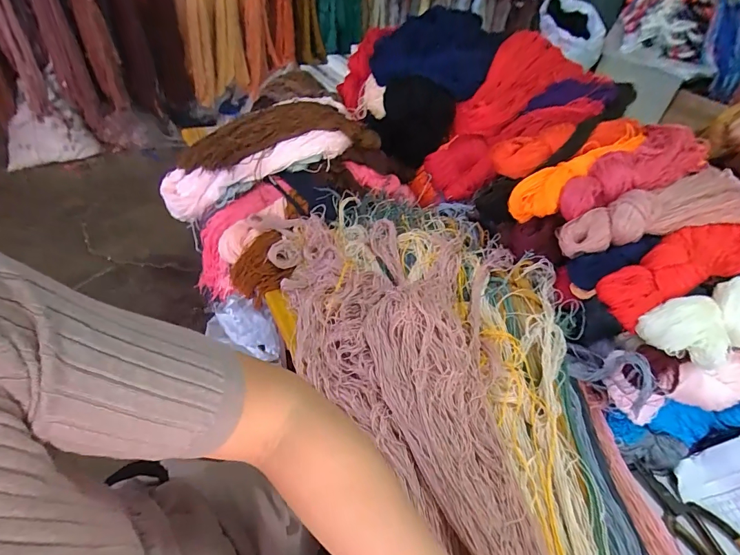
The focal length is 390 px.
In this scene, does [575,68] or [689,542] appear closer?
[689,542]

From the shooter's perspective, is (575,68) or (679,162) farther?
(575,68)

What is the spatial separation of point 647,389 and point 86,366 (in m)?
0.541

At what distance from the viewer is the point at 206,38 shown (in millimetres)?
1991

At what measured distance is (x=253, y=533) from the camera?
0.499 metres

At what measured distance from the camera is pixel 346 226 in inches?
29.00

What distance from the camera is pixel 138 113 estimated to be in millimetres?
2111

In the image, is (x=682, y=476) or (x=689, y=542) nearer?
(x=689, y=542)

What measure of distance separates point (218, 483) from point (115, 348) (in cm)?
36.1

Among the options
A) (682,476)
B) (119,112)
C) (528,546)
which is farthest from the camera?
(119,112)

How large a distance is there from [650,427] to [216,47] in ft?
7.709

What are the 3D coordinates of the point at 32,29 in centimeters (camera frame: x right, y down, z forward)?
(-163.9, -120.5, 189.7)

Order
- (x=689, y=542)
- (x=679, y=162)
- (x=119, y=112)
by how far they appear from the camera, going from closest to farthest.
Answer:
(x=689, y=542)
(x=679, y=162)
(x=119, y=112)

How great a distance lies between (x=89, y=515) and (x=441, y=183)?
70.5cm

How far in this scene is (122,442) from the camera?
22.4 centimetres

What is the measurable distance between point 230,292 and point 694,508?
0.787 meters

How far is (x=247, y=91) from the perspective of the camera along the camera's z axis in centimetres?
228.1

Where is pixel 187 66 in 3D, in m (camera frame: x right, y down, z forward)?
(-1.030, -1.189, 2.201)

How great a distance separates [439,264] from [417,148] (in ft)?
1.019

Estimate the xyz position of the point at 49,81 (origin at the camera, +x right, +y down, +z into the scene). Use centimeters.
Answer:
(-163.4, -99.8, 199.2)

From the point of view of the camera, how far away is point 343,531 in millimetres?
295

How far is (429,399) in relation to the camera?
0.479 m

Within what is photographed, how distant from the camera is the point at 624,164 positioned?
0.555 metres
